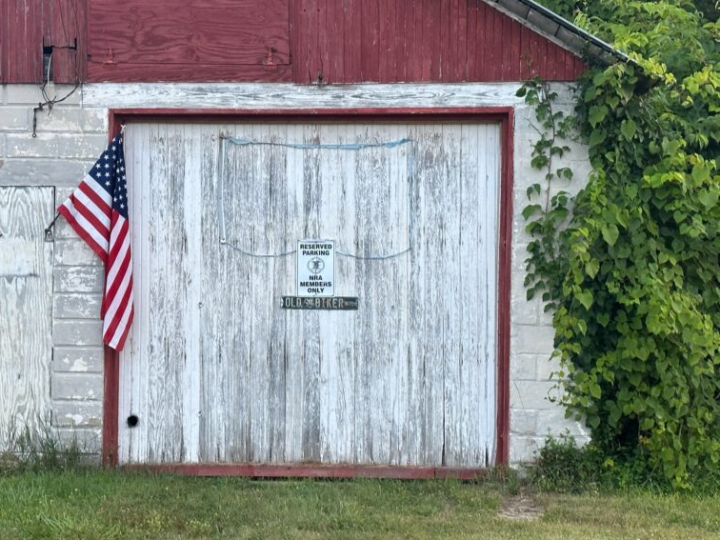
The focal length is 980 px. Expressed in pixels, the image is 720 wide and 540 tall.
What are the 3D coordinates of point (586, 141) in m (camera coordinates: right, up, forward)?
(1.71, 0.98, 7.55)

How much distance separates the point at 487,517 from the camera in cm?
653

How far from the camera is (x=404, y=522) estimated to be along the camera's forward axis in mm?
6318

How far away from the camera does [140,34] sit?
7662mm

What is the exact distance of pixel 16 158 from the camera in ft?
25.1

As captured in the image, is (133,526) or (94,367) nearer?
(133,526)

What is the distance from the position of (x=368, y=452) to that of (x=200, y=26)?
3614mm

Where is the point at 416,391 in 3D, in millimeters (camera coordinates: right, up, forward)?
(447, -965, 7792)

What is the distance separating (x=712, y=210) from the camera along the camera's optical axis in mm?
7356

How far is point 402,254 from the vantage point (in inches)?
308

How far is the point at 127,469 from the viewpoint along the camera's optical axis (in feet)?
24.8

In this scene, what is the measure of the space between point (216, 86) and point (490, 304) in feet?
9.03

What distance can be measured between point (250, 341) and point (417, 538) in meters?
2.45

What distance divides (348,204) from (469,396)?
5.89 ft

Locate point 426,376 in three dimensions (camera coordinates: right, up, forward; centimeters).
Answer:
(52, -84, 779)

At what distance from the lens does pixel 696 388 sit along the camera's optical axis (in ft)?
23.9

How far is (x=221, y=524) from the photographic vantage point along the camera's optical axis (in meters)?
6.18

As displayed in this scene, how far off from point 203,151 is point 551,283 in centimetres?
292

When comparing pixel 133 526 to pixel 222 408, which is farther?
pixel 222 408

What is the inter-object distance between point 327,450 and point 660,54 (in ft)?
13.7

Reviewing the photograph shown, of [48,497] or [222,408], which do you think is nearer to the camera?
[48,497]
